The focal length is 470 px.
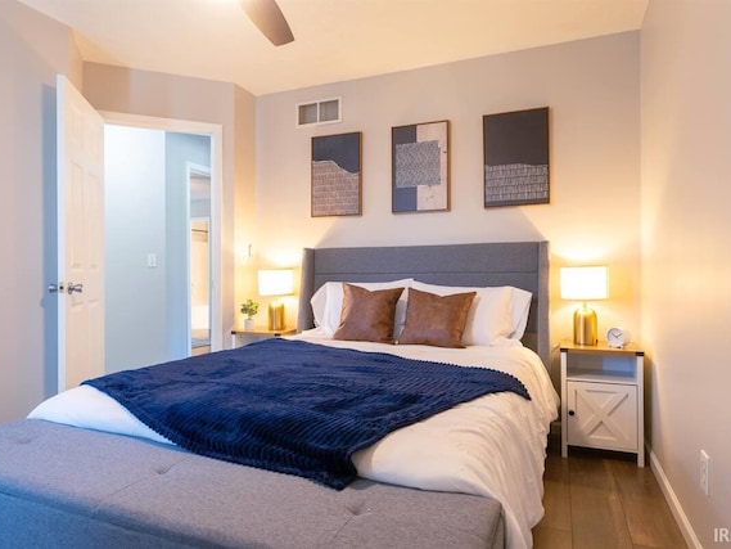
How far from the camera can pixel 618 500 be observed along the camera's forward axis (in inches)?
87.9

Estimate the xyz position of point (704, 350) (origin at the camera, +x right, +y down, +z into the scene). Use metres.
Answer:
(1.19, 0.27, 1.70)

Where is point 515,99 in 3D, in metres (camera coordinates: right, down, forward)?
(1.02, -1.19, 3.25)

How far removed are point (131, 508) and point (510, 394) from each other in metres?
1.33

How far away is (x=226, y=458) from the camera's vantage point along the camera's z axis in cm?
127

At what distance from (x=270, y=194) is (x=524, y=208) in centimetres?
204

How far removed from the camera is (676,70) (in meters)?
2.08

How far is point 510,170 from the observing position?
3.23 m

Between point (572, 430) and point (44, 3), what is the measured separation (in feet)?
12.6

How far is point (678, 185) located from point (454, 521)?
1843mm

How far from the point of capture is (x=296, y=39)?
3038mm

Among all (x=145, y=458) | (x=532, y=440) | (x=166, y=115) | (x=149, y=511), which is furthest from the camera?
(x=166, y=115)

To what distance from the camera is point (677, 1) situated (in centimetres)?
205

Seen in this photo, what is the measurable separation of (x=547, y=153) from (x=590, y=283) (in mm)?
909

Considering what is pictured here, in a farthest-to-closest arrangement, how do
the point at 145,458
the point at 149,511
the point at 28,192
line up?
the point at 28,192
the point at 145,458
the point at 149,511

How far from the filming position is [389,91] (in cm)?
358

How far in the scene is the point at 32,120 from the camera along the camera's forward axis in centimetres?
268

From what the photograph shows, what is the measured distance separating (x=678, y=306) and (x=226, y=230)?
119 inches

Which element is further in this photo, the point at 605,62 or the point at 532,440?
the point at 605,62

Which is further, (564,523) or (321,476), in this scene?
(564,523)

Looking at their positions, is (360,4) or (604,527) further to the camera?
(360,4)

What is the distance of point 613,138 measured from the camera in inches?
119

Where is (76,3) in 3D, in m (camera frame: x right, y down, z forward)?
(-1.62, -1.51, 2.62)
